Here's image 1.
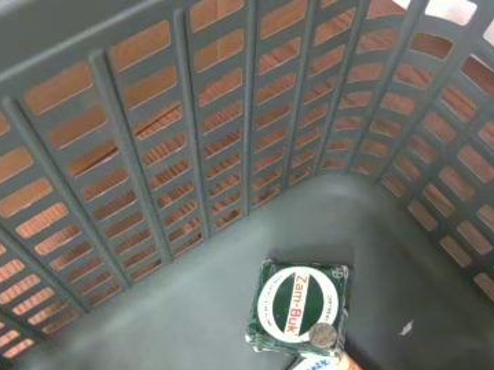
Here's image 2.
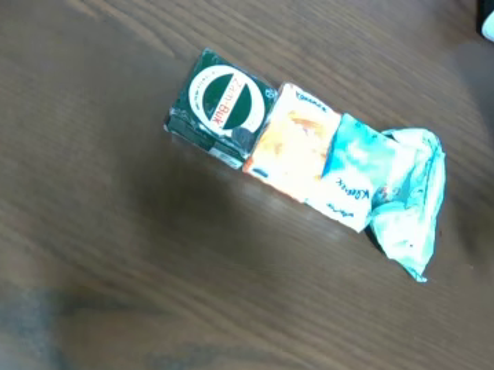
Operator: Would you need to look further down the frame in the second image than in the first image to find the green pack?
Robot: no
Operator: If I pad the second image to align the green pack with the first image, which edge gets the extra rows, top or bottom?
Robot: top
